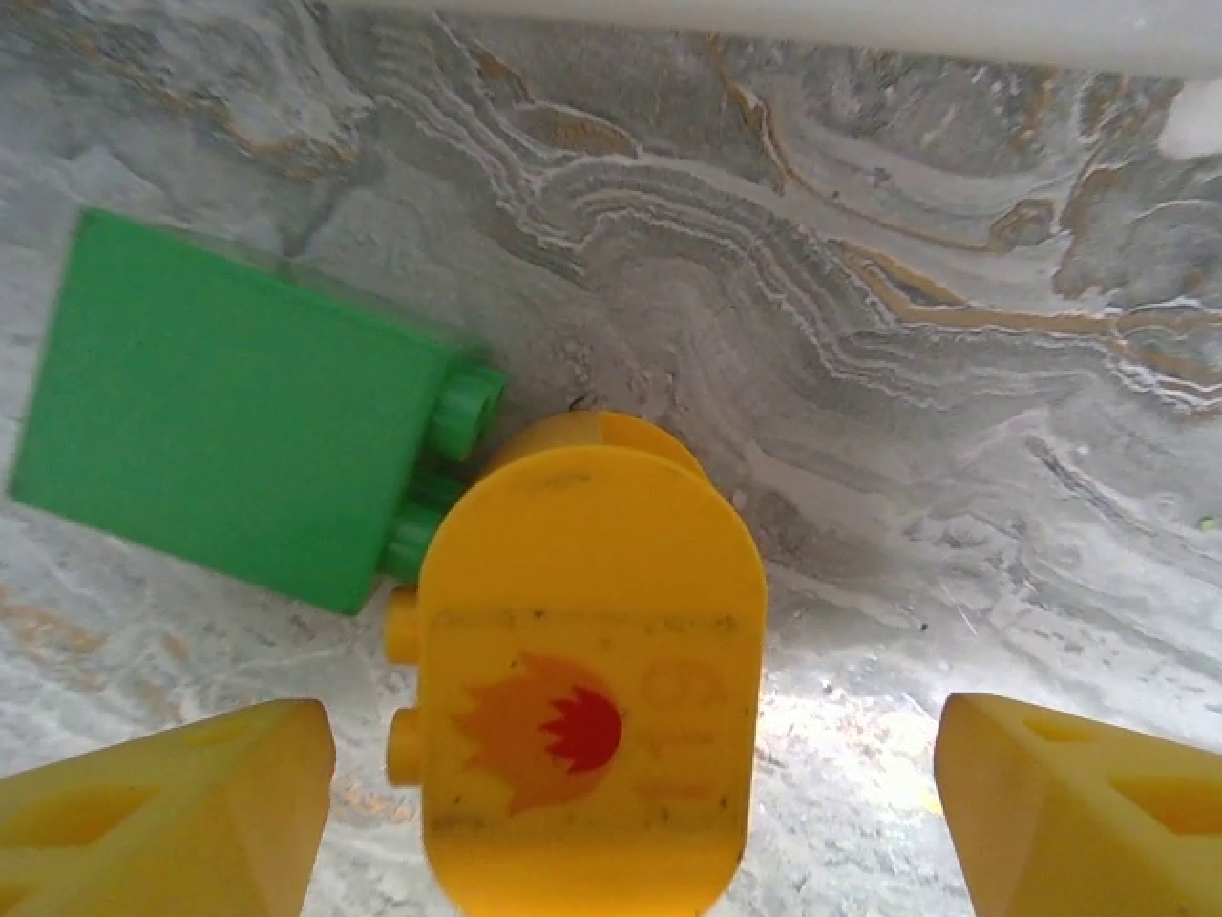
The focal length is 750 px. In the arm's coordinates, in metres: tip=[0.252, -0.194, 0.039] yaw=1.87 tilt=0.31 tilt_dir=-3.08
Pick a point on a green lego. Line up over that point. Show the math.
Green lego: at (231, 432)
Spot straight below the gripper: (630, 741)
Error right in the picture ≈ -0.042 m
Error up in the picture ≈ 0.040 m
Picture right, in the arm's axes = (cos(yaw), sin(yaw)) = (cos(1.87), sin(1.87)) = (-0.295, 0.956)
Picture up, in the arm's axes = (-sin(yaw), cos(yaw)) = (-0.956, -0.295)
Move = error right × picture right + error up × picture up = -0.042 × (-0.295, 0.956) + 0.040 × (-0.956, -0.295) = (-0.026, -0.052) m
Target = tip + move = (0.252, -0.194) + (-0.026, -0.052) = (0.226, -0.246) m
Distance to move = √((-0.026)² + (-0.052)²) = 0.058 m
Lined up before moving (within 0.02 m)? 0.058 ≥ 0.02, so no
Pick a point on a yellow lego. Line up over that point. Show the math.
Yellow lego: at (585, 669)
Spot straight below the gripper: (630, 741)
Error right in the picture ≈ -0.006 m
Error up in the picture ≈ 0.013 m
Picture right, in the arm's axes = (cos(yaw), sin(yaw)) = (cos(1.87), sin(1.87)) = (-0.295, 0.956)
Picture up, in the arm's axes = (-sin(yaw), cos(yaw)) = (-0.956, -0.295)
Move = error right × picture right + error up × picture up = -0.006 × (-0.295, 0.956) + 0.013 × (-0.956, -0.295) = (-0.011, -0.010) m
Target = tip + move = (0.252, -0.194) + (-0.011, -0.010) = (0.241, -0.204) m
Distance to move = √((-0.011)² + (-0.010)²) = 0.015 m
Lined up before moving (within 0.02 m)? 0.015 < 0.02, so yes
